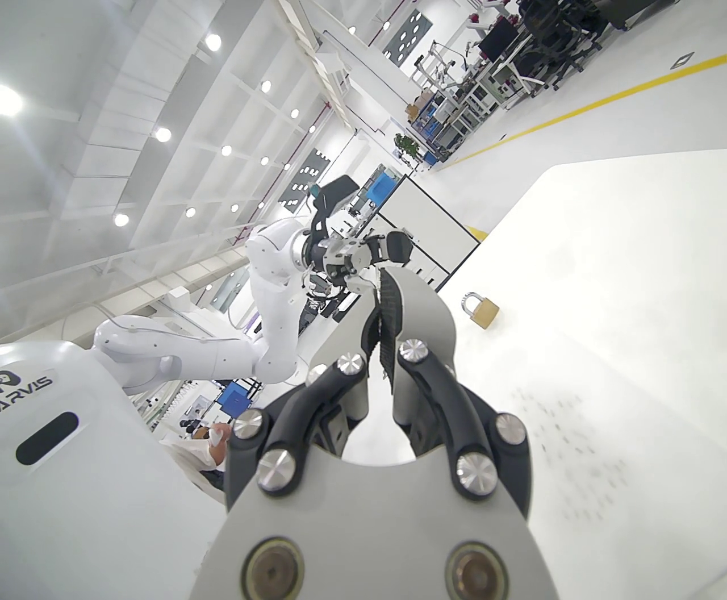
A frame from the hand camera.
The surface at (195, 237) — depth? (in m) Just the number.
5.32
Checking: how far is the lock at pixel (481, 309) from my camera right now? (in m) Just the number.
0.45
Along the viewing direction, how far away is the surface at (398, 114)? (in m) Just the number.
5.09
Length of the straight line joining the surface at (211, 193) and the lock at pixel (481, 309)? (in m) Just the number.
5.74
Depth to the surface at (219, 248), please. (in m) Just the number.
6.24
